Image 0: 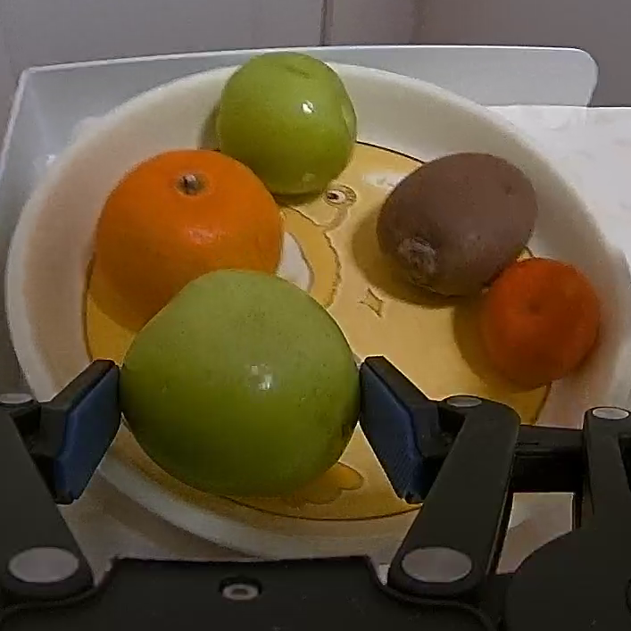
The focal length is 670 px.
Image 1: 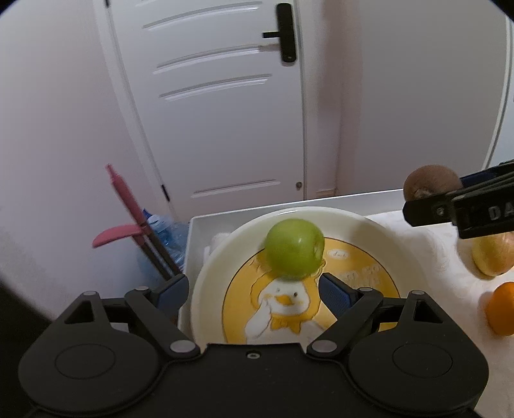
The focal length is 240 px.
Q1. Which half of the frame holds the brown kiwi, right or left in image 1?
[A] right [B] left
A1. [A]

